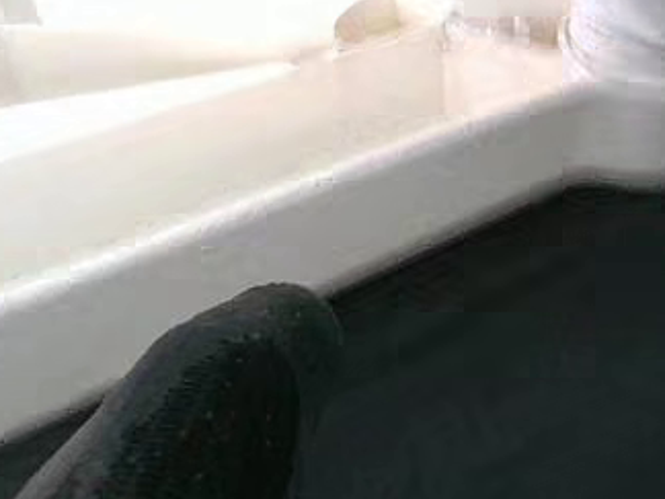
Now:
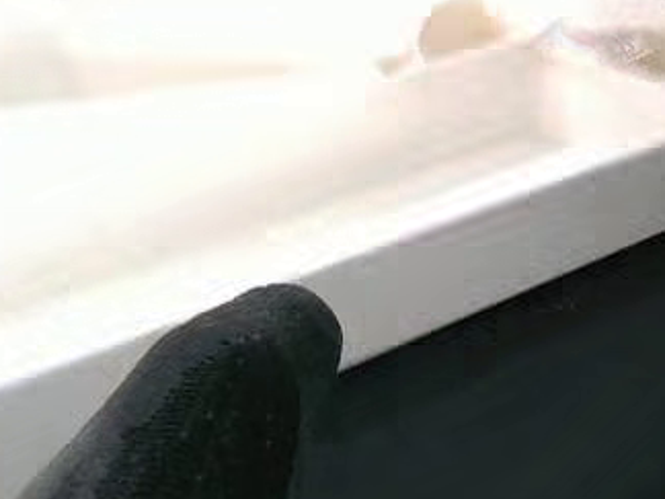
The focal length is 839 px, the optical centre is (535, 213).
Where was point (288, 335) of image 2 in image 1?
on the gripper
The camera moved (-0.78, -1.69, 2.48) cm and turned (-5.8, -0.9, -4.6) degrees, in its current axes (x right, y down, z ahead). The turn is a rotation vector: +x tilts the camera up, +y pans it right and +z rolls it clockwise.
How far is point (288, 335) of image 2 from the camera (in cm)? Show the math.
Match in image 1: it moves with the camera, so can't triangulate
Depth ≈ 8.4 cm
